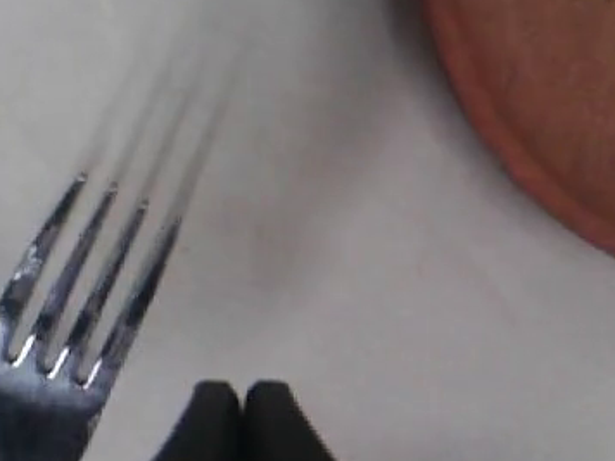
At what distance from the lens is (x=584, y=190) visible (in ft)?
0.516

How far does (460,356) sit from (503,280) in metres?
0.017

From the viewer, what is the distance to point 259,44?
15.1cm

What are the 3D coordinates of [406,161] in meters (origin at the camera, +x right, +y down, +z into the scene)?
(0.018, -0.013, 0.162)

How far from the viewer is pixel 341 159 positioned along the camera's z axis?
0.159 m

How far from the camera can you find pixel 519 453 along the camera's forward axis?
18.1 centimetres

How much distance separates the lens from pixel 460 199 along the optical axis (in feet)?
0.545

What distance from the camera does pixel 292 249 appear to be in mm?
160

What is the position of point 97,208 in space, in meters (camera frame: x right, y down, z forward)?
(-0.038, -0.004, 0.150)

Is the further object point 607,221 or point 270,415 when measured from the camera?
point 607,221

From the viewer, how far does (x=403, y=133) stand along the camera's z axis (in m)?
0.161

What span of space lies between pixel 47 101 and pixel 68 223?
2.2cm

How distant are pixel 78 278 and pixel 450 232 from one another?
0.232 ft

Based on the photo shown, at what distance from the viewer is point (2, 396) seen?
15.2cm

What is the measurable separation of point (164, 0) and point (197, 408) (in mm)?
75

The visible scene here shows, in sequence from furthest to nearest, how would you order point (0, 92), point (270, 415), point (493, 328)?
point (493, 328) → point (0, 92) → point (270, 415)

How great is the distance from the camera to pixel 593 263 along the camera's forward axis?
0.176 m

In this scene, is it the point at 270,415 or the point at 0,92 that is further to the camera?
the point at 0,92

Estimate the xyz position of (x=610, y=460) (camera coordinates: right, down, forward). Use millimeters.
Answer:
(63, 48, 187)

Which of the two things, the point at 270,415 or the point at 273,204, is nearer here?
the point at 270,415

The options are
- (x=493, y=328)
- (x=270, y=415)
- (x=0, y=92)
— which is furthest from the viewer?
(x=493, y=328)

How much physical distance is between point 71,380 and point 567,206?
9.4 centimetres

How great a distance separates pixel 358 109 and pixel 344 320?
4.0cm
